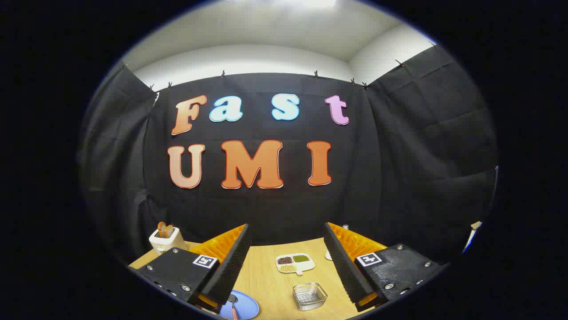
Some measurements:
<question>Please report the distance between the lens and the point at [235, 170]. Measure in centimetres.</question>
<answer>76.6</answer>
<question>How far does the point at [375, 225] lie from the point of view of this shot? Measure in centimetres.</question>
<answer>87.3</answer>
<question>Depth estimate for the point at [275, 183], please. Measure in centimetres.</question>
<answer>79.5</answer>
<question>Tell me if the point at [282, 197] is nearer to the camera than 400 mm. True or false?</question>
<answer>false</answer>
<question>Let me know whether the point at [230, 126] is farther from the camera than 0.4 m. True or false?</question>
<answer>true</answer>
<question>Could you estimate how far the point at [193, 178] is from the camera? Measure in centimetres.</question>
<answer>72.5</answer>
